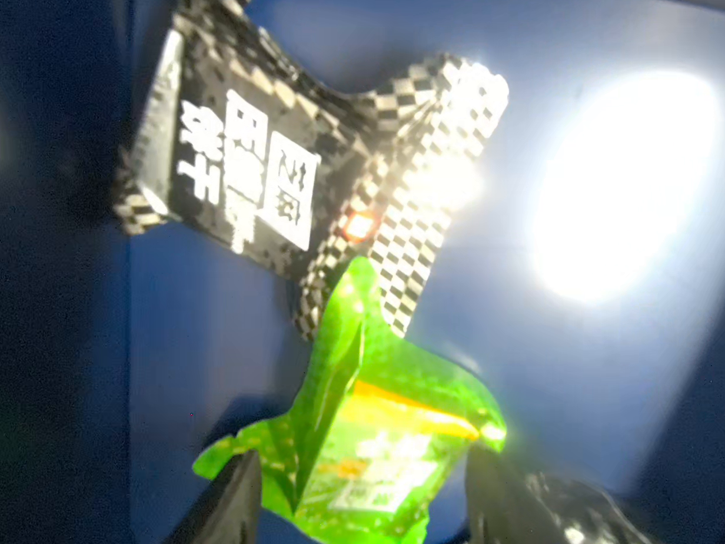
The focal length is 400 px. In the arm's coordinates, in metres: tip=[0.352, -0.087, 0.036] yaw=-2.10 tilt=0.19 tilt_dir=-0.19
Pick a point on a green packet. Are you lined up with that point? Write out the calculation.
Green packet: pixel (360, 445)
Going straight down, the gripper lands at: (369, 460)
Error right in the picture ≈ -0.002 m
Error up in the picture ≈ 0.007 m
Picture right, in the arm's axes = (cos(yaw), sin(yaw)) = (cos(-2.10), sin(-2.10)) = (-0.505, -0.863)
Picture up, in the arm's axes = (-sin(yaw), cos(yaw)) = (0.863, -0.505)
Move = error right × picture right + error up × picture up = -0.002 × (-0.505, -0.863) + 0.007 × (0.863, -0.505) = (0.007, -0.002) m
Target = tip + move = (0.352, -0.087) + (0.007, -0.002) = (0.359, -0.089) m
Distance to move = √(0.007² + (-0.002)²) = 0.007 m
Lined up (within 0.02 m)? 0.007 < 0.02, so yes
